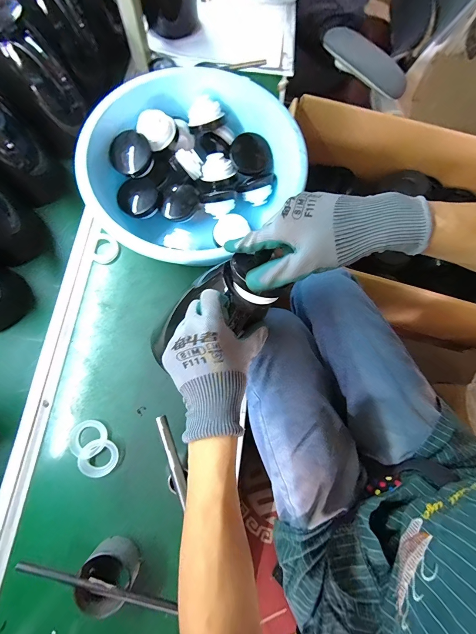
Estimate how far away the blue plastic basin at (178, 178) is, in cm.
53.6
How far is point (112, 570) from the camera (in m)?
0.381
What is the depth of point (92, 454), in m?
0.458
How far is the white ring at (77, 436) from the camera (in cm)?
47.7
